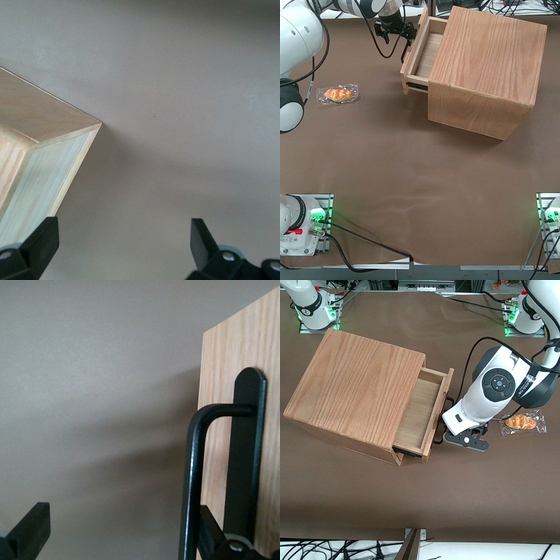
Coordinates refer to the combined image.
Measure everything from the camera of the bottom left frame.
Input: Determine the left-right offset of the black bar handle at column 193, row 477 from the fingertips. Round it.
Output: 0.04 m to the right to line up with the black bar handle at column 193, row 477.
